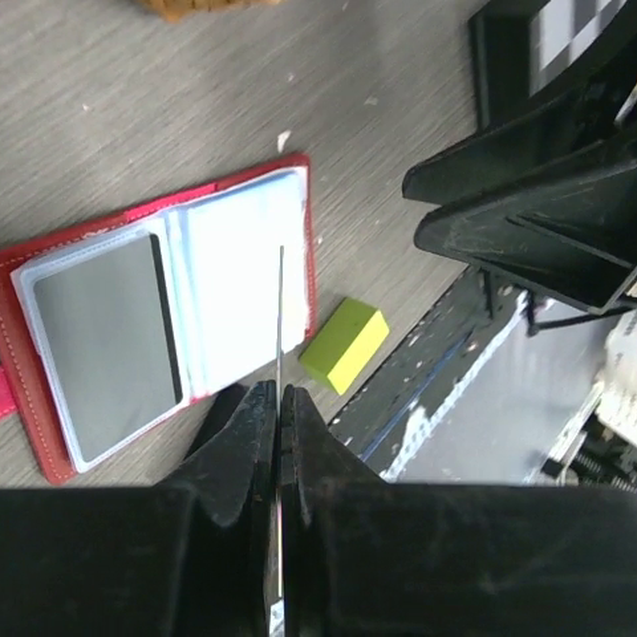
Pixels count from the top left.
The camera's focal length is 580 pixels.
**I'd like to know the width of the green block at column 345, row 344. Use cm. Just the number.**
3.4

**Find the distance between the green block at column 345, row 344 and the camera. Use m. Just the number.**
0.328

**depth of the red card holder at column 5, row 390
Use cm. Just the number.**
21.3

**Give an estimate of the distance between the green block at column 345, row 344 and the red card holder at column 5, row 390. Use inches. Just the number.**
7.1

